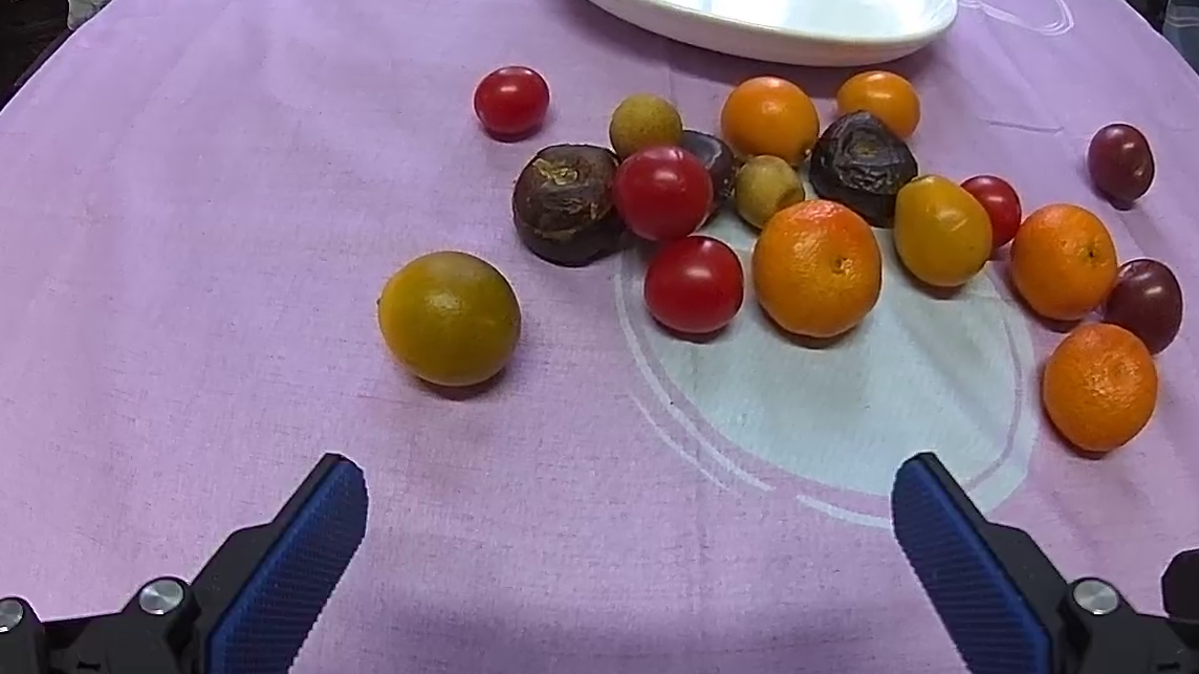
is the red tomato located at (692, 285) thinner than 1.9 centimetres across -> no
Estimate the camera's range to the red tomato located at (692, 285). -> 19.0 centimetres
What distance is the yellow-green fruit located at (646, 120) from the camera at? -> 20.7 centimetres
